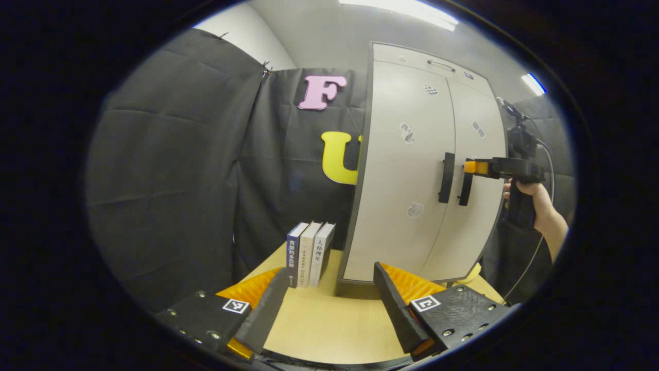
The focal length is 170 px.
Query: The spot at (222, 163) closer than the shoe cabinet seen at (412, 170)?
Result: no
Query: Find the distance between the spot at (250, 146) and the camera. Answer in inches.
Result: Its depth is about 33.9 in.
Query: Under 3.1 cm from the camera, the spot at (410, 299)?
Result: no
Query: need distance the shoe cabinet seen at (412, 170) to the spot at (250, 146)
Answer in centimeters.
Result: 85.3 cm
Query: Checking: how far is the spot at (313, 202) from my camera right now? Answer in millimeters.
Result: The depth is 911 mm.
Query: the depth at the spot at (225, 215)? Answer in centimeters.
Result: 77.0 cm, roughly.
